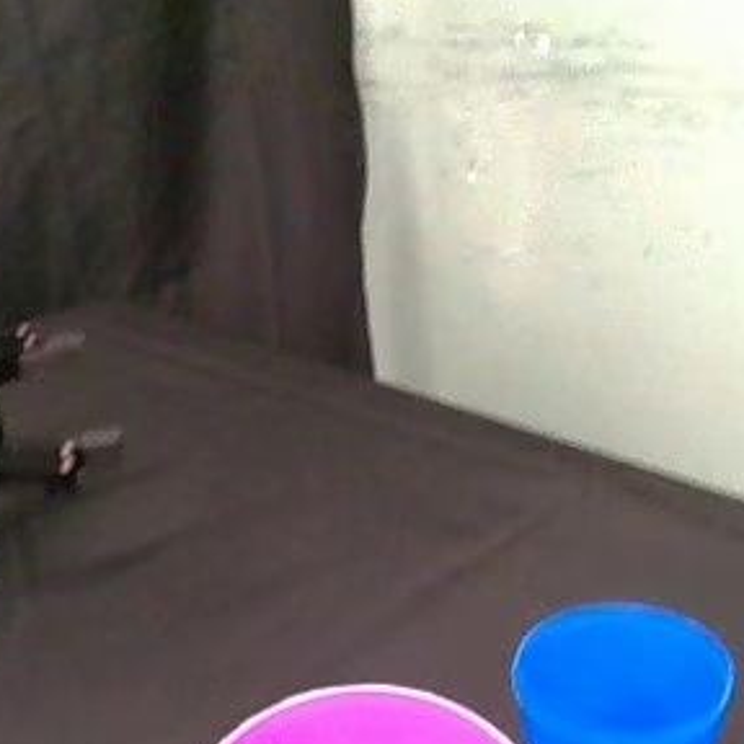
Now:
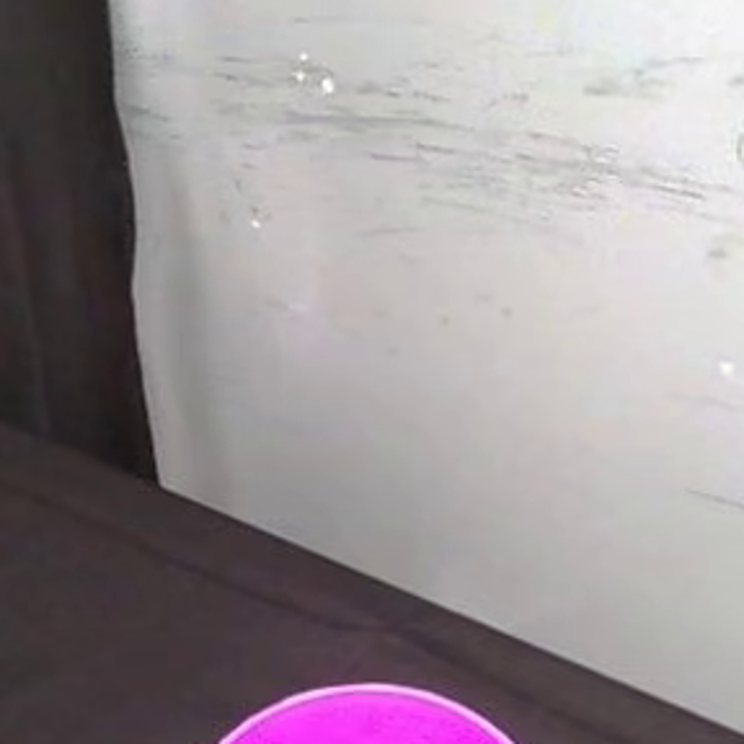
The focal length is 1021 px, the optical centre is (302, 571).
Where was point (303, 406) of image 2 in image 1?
[510, 344]
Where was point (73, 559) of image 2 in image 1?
[317, 433]
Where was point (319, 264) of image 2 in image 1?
[529, 209]
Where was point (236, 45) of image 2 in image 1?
[461, 14]
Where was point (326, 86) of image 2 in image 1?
[542, 43]
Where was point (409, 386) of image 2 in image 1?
[610, 317]
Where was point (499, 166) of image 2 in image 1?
[701, 103]
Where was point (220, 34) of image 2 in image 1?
[447, 7]
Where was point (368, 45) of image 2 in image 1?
[581, 3]
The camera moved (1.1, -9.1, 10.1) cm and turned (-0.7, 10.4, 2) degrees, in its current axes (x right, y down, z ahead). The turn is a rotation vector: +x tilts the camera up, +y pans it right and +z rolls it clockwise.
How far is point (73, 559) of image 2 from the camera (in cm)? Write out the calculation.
In image 1: (317, 433)
Lens distortion: small
Corrected for the turn = (317, 433) rotated by (0.7, -10.4, -2) degrees = (125, 421)
Shift in y = 421 - 559 = -138 px
Pixels from centre = 421 - 571 = -150 px
Depth = (focal length * move down - pixels from centre * move ahead) / shift = (1021 * (-9.1) - (-150) * 10.1) / (-138) = (-9291.1 - (-1515)) / (-138) = -7776.1 / (-138) = 56.3 cm
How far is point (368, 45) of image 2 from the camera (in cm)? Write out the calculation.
In image 1: (581, 3)
Lens distortion: too large to triangulate
Estimated depth: about 68.9 cm
